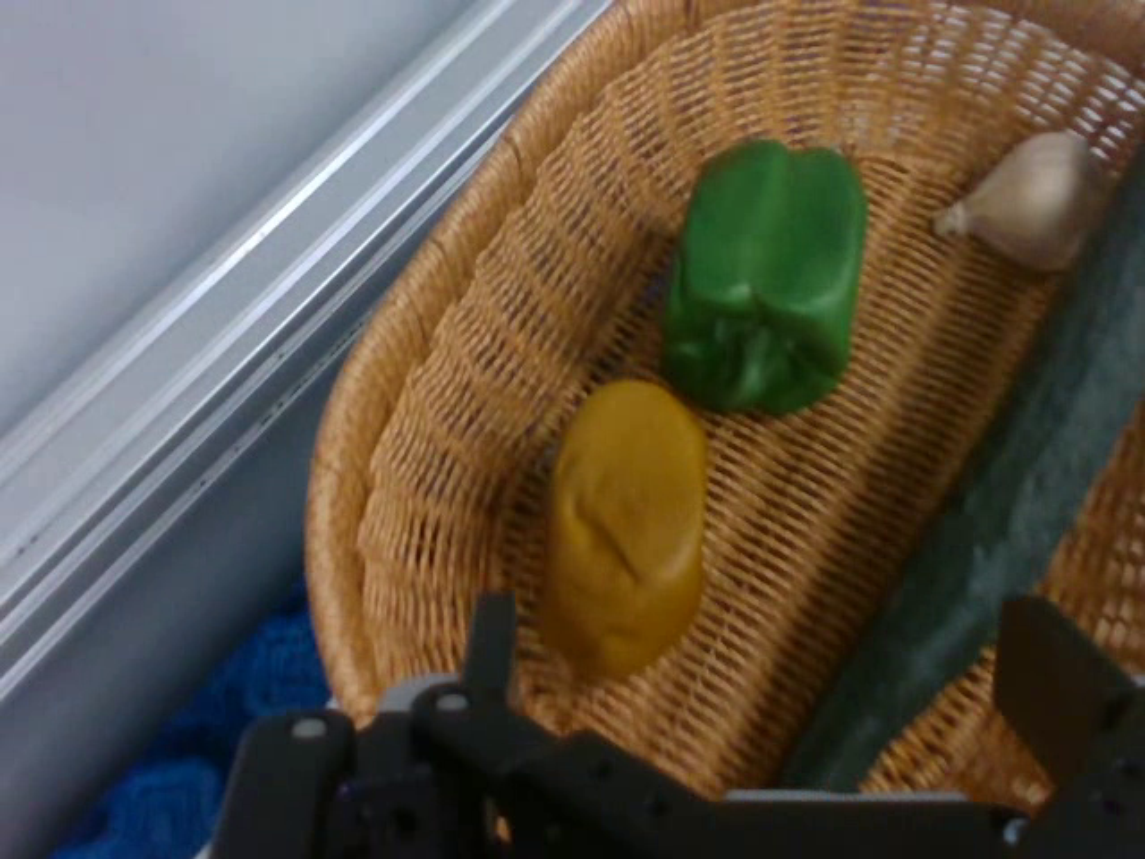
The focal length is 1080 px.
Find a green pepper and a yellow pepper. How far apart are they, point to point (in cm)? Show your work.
Green pepper: pixel (770, 271), depth ≈ 34.1 cm
Yellow pepper: pixel (621, 523), depth ≈ 31.5 cm
Gap in the image plane ≈ 9.1 cm
Depth gap = 34.1 − 31.5 = 2.6 cm
Straight-line distance = √(gap in the image plane² + depth gap²) = √(9.1² + 2.6²) = 9.5 cm
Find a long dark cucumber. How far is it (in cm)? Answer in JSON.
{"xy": [1002, 518], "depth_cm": 31.3}
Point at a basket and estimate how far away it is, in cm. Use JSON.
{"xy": [446, 432], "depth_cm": 36.9}
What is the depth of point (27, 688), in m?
0.465
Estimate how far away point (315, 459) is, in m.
0.308
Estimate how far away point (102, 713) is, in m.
0.546
